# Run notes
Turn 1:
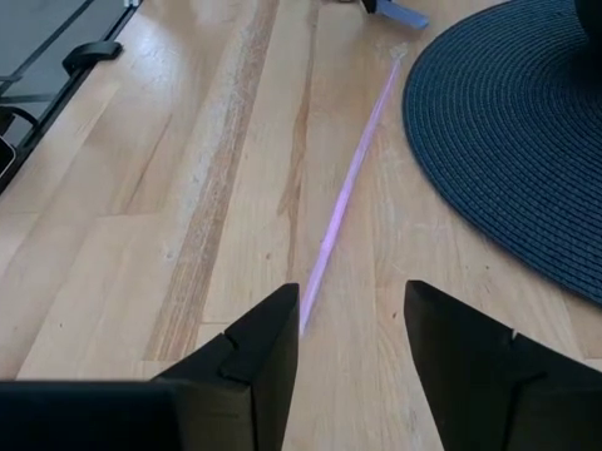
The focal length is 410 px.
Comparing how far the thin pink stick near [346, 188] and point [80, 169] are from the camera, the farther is point [80, 169].
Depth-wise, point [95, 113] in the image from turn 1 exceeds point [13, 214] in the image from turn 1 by seventy-one millimetres.
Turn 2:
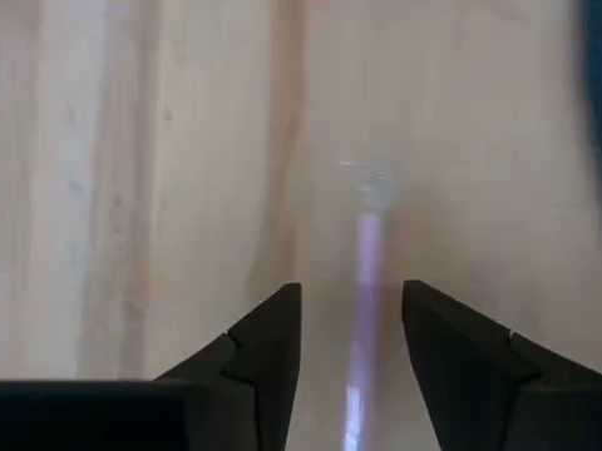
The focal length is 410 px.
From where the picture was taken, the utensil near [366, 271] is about one hundred twelve millimetres away.
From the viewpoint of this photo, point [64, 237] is one hundred thirty-five millimetres away.
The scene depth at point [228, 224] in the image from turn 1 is two hundred sixty-three millimetres.
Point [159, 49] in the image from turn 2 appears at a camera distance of one hundred twenty-eight millimetres.
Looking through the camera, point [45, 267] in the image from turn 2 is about one hundred thirty-six millimetres away.
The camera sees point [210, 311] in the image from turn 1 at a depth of two hundred twenty-five millimetres.
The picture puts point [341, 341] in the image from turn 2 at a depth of one hundred thirteen millimetres.
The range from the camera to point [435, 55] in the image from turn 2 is one hundred nine millimetres.
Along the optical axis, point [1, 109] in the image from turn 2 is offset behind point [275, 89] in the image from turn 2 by twenty-three millimetres.
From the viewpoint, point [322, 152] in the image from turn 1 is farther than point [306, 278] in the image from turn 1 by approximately sixty-five millimetres.
